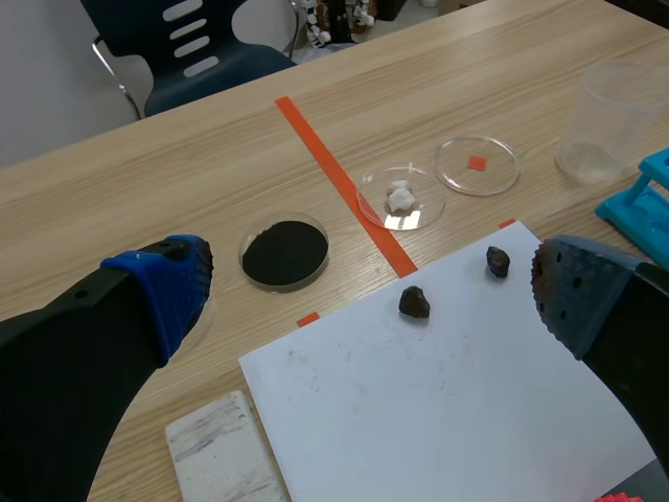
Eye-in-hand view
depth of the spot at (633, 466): 10.9 inches
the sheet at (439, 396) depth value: 12.4 inches
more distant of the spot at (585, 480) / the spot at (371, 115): The spot at (371, 115)
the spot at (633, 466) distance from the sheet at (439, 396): 5.3 inches
